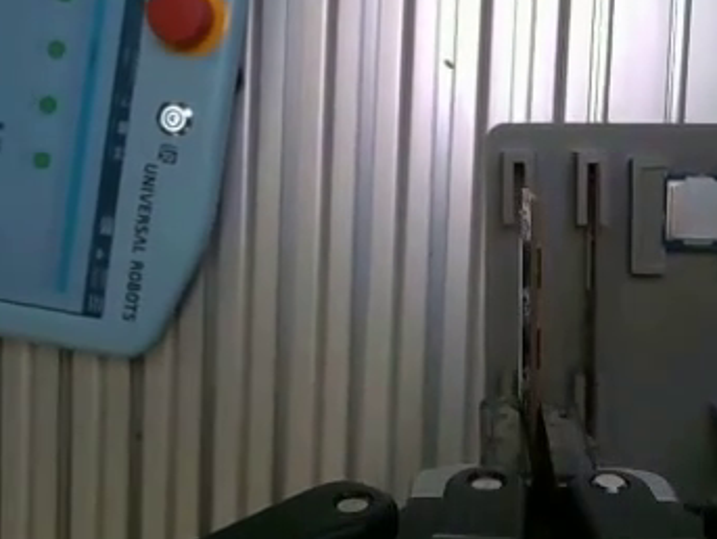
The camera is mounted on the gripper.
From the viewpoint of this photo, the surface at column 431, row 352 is 44 centimetres away.
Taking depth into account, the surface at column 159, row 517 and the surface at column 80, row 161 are 20 centimetres apart.
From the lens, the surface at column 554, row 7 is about 40 centimetres away.
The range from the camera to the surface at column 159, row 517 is 48 centimetres.
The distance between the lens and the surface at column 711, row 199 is 39 centimetres.
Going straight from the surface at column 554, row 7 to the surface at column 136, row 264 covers 25 centimetres.
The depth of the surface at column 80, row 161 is 43 centimetres.
